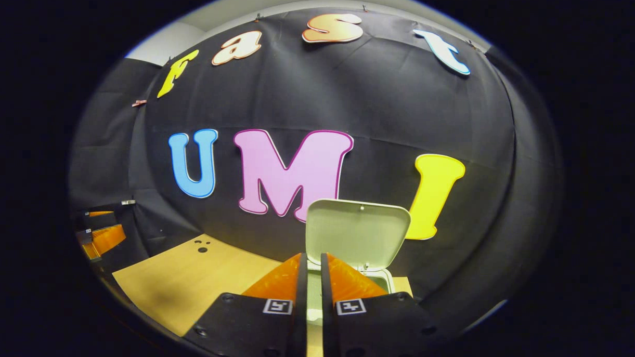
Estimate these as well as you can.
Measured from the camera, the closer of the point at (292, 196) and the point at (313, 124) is the point at (313, 124).
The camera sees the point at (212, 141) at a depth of 0.465 meters.
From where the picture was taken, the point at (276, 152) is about 0.434 meters away.
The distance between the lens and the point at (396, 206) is 0.242 meters.
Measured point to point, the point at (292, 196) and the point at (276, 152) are 0.145 meters apart.
